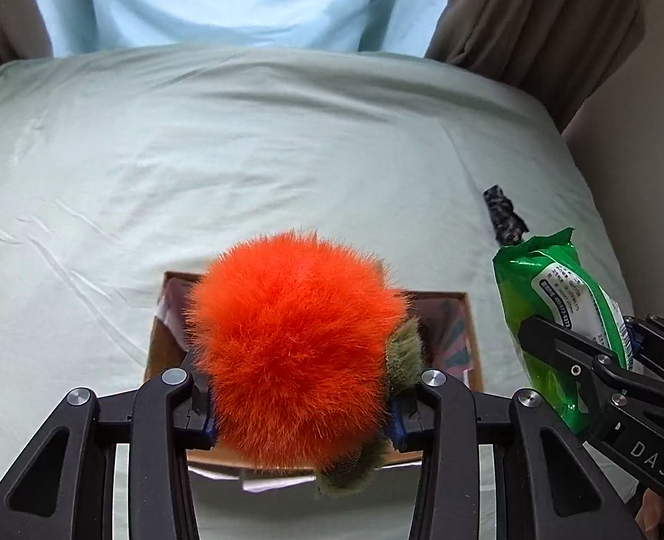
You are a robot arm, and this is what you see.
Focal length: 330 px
Prompt: Which is at a greater distance from the camera, the spot at pixel (555, 110) or the spot at pixel (267, 155)?
Response: the spot at pixel (555, 110)

Prompt: Quick check: how far is the spot at pixel (401, 499) from the orange furry plush at (294, 348)?
Response: approx. 320 mm

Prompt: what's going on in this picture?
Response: a black gripper is holding a fluffy orange object over an open box on a pale sheet, while another arm holds a green plastic packet off to the right.

Prompt: Which one is more in the foreground, the orange furry plush at (294, 348) or the spot at pixel (134, 195)?
Response: the orange furry plush at (294, 348)

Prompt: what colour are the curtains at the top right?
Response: they're a dark greyish brown.

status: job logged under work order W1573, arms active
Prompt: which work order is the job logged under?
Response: work order W1573

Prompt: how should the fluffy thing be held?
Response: gently, without squeezing too hard

Prompt: Let me know the depth of the spot at pixel (357, 471).
Response: approx. 94 mm

